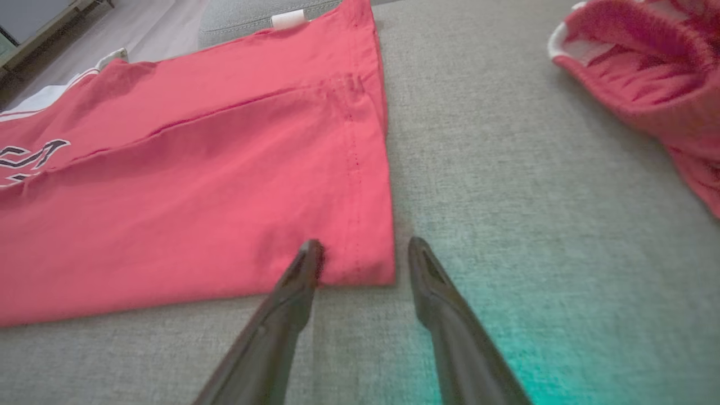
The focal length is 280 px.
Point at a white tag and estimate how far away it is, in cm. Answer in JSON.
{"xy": [286, 20], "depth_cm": 21.2}
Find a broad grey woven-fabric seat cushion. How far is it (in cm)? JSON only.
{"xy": [233, 18], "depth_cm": 39.3}
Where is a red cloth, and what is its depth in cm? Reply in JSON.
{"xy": [218, 166], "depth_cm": 14.0}
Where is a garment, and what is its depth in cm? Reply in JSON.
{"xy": [636, 46], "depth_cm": 12.1}
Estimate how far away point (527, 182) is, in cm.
10.8
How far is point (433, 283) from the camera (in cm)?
8.1
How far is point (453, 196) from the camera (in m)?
0.110
